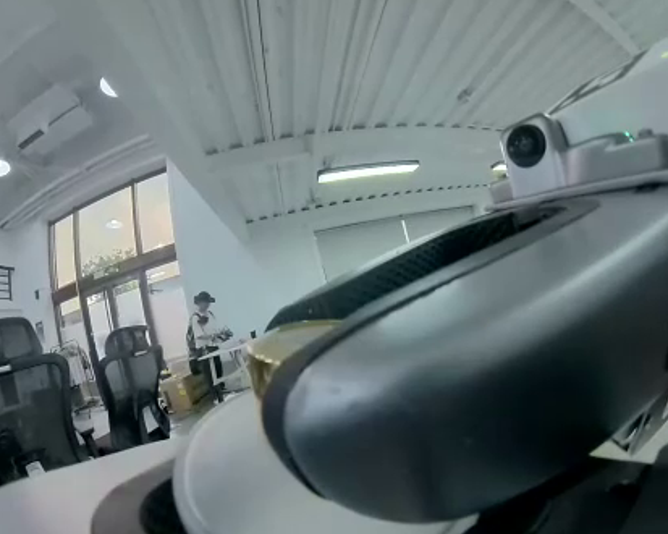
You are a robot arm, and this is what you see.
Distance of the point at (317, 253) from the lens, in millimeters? around 4120 mm
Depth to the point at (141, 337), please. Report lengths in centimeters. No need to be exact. around 119 cm
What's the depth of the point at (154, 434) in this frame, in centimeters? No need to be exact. around 106 cm
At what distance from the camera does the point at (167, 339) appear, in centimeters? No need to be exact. around 373 cm
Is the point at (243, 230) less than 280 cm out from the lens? no
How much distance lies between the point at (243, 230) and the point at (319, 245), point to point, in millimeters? around 1269 mm
